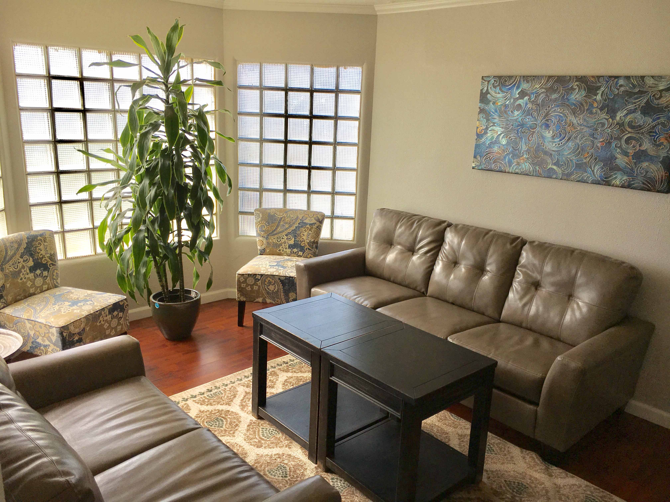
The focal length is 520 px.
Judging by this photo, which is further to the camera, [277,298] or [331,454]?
[277,298]

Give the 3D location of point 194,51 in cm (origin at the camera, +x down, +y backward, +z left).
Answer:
(-154, -402, 108)

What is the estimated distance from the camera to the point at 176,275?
3.60m

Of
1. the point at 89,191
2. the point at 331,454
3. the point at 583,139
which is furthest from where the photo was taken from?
the point at 89,191

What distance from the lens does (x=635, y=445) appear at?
2.71 meters

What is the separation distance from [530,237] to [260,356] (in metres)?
1.91

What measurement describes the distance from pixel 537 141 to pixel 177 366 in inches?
105

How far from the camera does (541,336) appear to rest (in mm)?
2945

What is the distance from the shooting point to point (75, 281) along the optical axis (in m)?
3.74

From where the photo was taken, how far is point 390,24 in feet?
13.2

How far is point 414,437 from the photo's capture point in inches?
78.9

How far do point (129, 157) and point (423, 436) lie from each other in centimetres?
247

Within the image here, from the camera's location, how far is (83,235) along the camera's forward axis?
3773 mm

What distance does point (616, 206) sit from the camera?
2961mm

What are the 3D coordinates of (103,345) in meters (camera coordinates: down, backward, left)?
(0.41, -2.25, 1.00)

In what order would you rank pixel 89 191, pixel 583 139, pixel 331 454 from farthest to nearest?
pixel 89 191 > pixel 583 139 > pixel 331 454

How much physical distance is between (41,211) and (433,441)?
2.94 m

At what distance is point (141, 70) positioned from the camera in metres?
3.82

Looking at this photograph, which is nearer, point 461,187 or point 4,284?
point 4,284

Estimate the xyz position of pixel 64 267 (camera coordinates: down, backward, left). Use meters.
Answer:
(0.12, -3.67, 1.91)

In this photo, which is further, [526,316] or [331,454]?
[526,316]

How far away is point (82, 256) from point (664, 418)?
3.88 metres

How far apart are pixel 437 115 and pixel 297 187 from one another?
1321 millimetres
